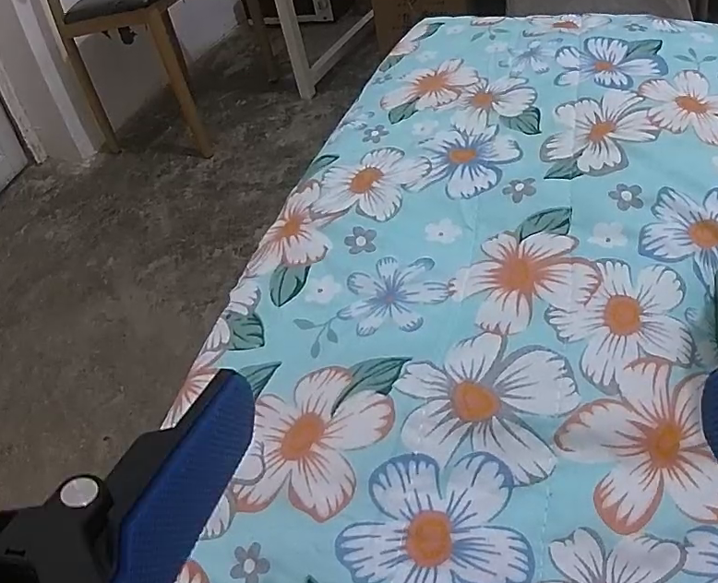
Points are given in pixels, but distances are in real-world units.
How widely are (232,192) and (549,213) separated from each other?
101.0 cm

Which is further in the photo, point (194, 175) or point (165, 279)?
point (194, 175)

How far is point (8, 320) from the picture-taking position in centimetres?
111.0

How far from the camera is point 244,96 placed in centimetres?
146.7

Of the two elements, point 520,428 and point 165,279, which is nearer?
point 520,428

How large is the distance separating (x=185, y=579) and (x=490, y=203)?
0.786 feet

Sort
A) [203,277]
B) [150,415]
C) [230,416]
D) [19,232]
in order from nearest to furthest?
[230,416] < [150,415] < [203,277] < [19,232]

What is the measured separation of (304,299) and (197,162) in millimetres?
1123

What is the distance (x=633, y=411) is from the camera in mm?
197

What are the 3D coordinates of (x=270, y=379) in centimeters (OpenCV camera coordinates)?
(-4.1, 4.0, 25.7)

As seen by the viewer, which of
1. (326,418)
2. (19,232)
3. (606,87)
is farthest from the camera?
(19,232)

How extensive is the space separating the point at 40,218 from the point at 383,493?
4.710 feet

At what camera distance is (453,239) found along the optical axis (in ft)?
0.946

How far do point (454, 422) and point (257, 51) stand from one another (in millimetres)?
1675

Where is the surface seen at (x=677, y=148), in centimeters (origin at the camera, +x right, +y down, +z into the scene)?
(18.0, -8.0, 27.8)

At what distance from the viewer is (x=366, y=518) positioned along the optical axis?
20.1 cm

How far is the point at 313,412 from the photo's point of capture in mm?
232

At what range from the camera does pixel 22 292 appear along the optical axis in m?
1.157

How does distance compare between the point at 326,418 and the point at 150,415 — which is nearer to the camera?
the point at 326,418

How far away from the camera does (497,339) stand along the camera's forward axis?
9.09 inches

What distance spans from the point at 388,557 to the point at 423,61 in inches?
14.37

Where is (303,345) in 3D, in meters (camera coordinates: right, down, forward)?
(-0.027, 0.026, 0.268)

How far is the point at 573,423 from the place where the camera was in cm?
20.3
